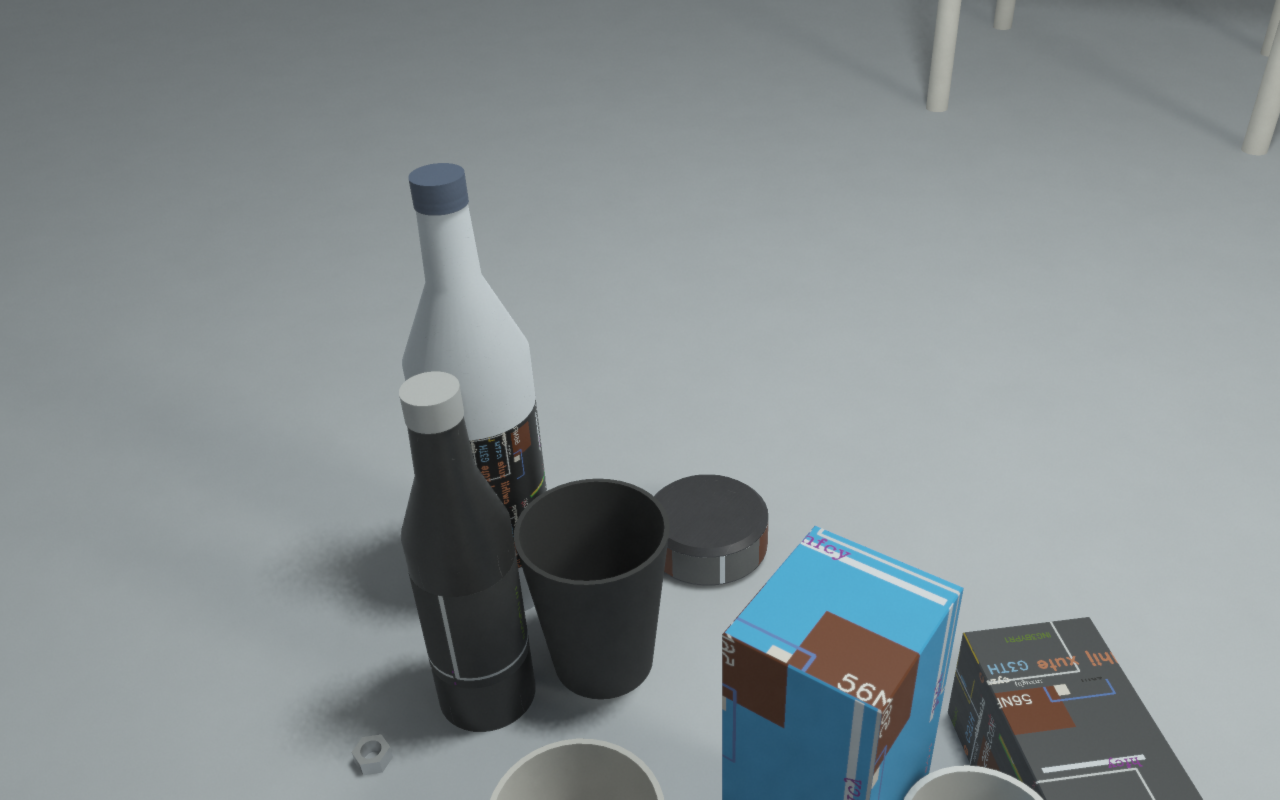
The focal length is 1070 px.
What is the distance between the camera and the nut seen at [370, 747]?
63.2 centimeters

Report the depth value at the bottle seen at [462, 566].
56.4 centimeters

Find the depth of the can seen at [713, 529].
72.8 centimeters

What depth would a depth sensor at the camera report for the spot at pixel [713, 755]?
62.3 centimeters

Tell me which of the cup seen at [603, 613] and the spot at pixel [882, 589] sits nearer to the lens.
The spot at pixel [882, 589]

